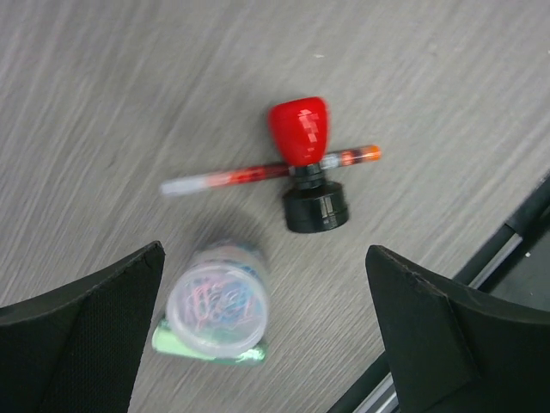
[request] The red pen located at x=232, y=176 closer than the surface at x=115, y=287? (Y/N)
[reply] N.
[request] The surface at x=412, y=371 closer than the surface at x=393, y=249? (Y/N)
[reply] Y.
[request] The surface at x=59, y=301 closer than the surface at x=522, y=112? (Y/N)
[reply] Y.
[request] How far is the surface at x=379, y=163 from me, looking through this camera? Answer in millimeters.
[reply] 225
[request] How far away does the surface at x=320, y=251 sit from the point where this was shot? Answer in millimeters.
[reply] 243
